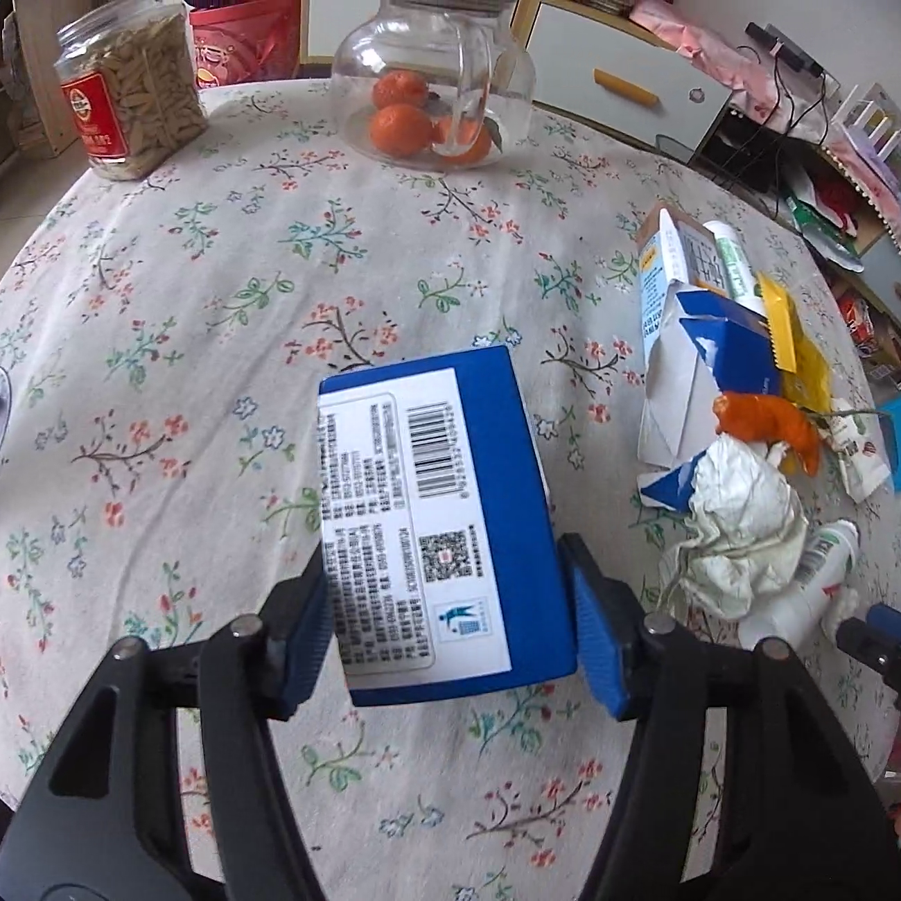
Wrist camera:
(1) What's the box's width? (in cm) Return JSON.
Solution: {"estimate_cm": 5.8}
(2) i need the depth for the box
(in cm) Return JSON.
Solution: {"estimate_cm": 10.4}
